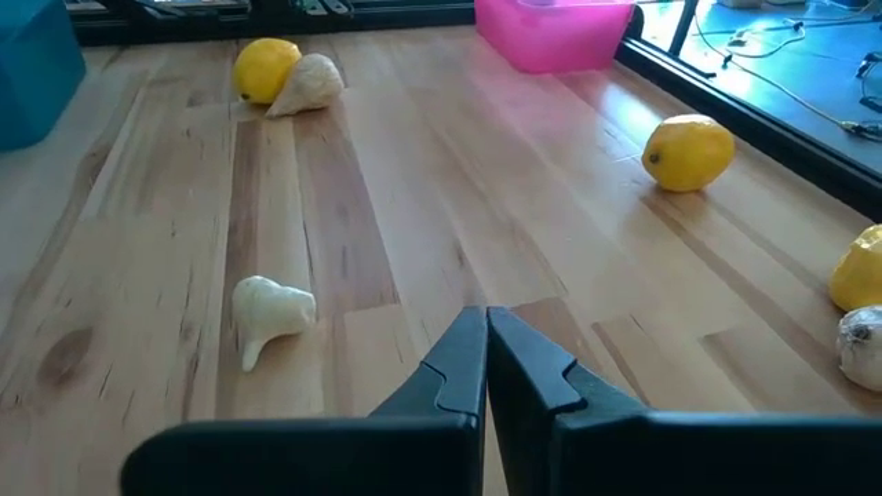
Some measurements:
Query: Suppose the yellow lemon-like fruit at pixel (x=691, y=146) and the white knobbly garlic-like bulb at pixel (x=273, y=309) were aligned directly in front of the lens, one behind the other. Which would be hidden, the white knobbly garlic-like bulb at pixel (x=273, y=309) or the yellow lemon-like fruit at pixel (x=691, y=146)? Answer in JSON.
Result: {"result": "the yellow lemon-like fruit"}
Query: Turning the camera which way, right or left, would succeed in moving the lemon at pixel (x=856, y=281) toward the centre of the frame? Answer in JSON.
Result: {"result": "right"}
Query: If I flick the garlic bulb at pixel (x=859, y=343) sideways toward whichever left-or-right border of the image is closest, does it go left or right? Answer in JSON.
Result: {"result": "right"}
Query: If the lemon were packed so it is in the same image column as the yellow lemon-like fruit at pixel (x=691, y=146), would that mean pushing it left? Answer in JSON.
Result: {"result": "yes"}
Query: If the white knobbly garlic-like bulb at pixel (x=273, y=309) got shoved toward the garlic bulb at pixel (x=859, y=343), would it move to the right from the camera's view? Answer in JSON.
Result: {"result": "yes"}
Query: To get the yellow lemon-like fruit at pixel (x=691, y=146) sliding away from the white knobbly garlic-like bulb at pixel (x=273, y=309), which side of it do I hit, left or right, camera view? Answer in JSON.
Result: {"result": "left"}
